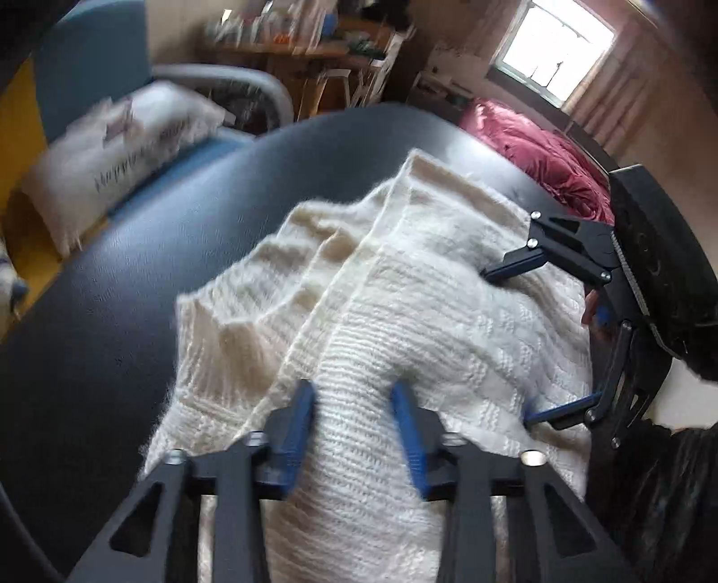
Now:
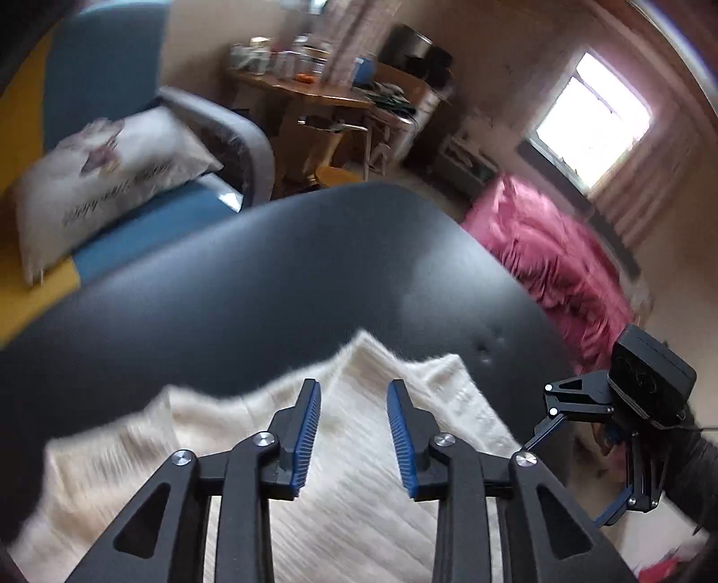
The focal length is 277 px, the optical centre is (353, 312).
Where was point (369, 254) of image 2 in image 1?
[411, 140]
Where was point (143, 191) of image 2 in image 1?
[170, 146]
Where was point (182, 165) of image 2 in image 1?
[201, 120]
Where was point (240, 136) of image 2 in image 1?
[257, 85]
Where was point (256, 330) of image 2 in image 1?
[364, 174]
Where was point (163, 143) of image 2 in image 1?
[178, 104]
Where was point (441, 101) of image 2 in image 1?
[404, 41]
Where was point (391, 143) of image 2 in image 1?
[367, 85]
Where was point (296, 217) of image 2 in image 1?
[349, 120]
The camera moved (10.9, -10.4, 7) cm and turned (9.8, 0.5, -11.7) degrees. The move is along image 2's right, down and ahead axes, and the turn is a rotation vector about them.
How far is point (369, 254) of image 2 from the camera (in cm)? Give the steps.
Same point in image 1: (411, 140)
Lens distortion: too large to triangulate
Estimated depth: about 31.8 cm
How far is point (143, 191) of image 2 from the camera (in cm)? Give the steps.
Same point in image 1: (170, 146)
Lens distortion: too large to triangulate
Estimated depth: about 41.7 cm
